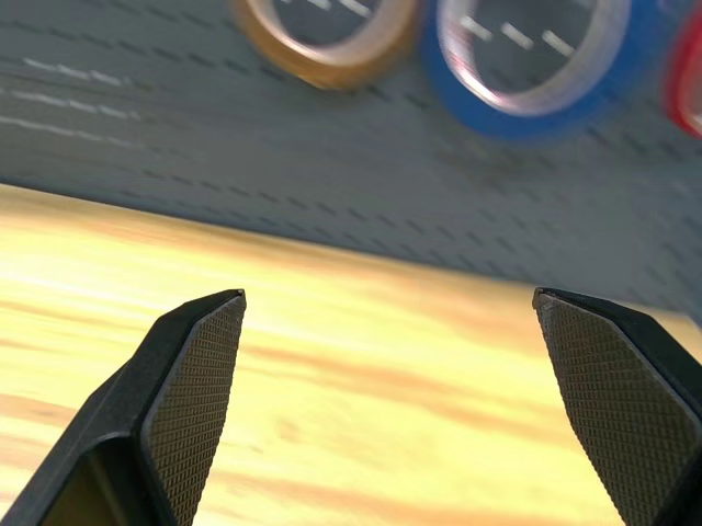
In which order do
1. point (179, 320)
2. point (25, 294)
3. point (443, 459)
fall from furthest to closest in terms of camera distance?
point (25, 294) → point (443, 459) → point (179, 320)

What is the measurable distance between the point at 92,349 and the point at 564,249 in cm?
33.6

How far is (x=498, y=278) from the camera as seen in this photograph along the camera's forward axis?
358mm

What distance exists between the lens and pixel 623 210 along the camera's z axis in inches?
12.10

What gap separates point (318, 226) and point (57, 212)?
0.683 feet

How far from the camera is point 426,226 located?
0.332 m

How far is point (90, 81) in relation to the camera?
28.9cm

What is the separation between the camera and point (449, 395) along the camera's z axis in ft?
0.897

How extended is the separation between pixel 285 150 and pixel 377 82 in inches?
3.16

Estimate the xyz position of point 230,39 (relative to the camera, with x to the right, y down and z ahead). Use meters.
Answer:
(-0.070, -0.135, 0.259)

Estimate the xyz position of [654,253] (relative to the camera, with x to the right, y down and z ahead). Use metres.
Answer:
(0.234, -0.007, 0.327)

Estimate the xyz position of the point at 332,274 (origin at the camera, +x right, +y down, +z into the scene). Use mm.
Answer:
(-11, 9, 335)

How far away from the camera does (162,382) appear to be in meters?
0.064

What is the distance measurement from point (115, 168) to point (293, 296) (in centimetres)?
17.3

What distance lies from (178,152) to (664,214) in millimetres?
354

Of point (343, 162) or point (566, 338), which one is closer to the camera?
point (566, 338)

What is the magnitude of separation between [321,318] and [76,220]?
210 millimetres

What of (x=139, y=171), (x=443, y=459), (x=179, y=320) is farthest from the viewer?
(x=139, y=171)

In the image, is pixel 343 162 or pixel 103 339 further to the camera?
pixel 343 162

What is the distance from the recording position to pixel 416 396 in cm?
26.9

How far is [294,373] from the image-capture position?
0.874 ft

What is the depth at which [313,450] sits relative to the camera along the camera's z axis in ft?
0.764
